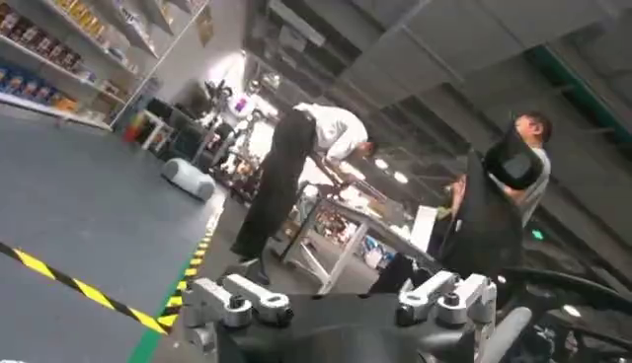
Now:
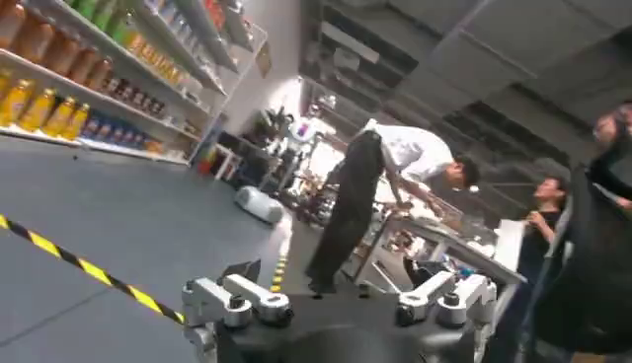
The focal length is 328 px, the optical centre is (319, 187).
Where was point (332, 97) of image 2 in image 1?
[276, 76]
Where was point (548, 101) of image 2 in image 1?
[472, 104]
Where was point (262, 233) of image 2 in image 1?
[190, 208]
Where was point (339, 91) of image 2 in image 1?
[283, 71]
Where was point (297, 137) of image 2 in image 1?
[234, 112]
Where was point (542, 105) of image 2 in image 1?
[467, 107]
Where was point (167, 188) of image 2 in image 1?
[80, 152]
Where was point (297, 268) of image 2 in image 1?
[226, 245]
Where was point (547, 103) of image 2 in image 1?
[471, 105]
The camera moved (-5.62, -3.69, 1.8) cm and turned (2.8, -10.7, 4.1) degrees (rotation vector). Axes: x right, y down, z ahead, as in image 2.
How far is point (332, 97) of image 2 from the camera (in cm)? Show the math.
Match in image 1: (276, 76)
Lens distortion: small
Corrected for the turn = (276, 76) rotated by (-2.8, 10.7, -4.1) degrees = (331, 96)
Parallax in x = 331 - 332 = -1 px, too small to triangulate
Depth ≈ 775.1 cm
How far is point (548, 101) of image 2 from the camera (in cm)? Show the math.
Match in image 1: (472, 104)
Lens distortion: small
Corrected for the turn = (472, 104) rotated by (-2.8, 10.7, -4.1) degrees = (545, 98)
Parallax in x = 545 - 548 = -3 px, too small to triangulate
Depth ≈ 423.3 cm
